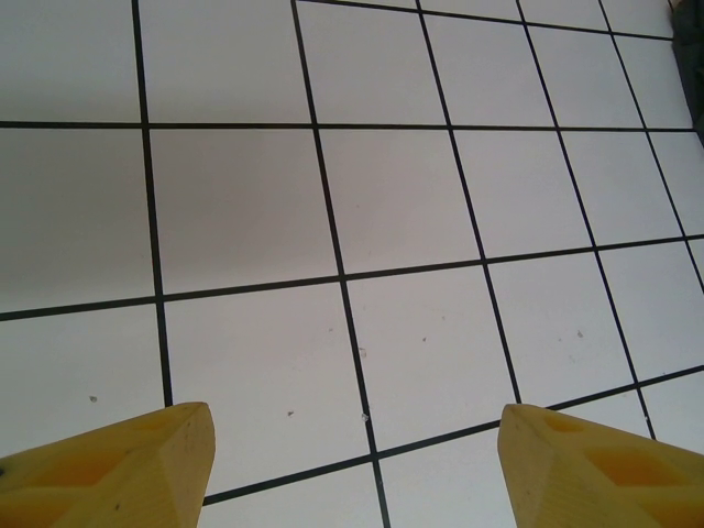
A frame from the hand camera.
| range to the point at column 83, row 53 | 24.3 centimetres |
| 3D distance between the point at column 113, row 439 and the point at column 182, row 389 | 15.1 centimetres |
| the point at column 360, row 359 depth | 24.6 centimetres |
